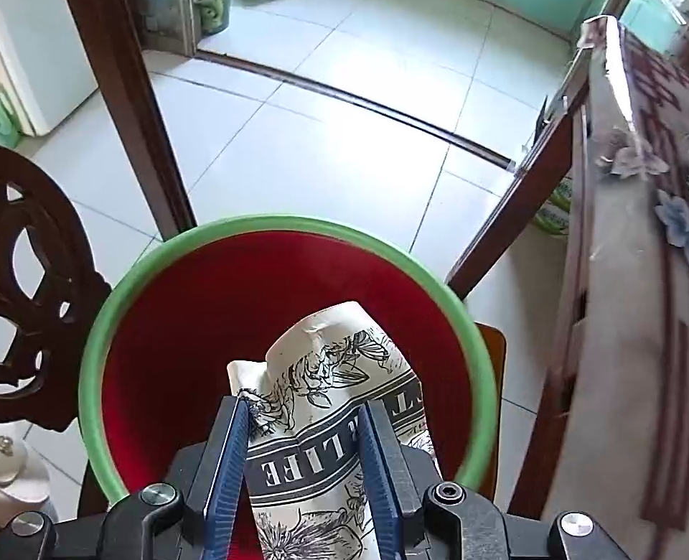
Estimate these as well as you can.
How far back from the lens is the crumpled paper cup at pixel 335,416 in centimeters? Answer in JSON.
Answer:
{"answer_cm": 11.6}
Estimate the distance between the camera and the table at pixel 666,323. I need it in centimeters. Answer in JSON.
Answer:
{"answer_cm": 21.2}
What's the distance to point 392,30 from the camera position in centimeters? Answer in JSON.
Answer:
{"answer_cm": 167.0}
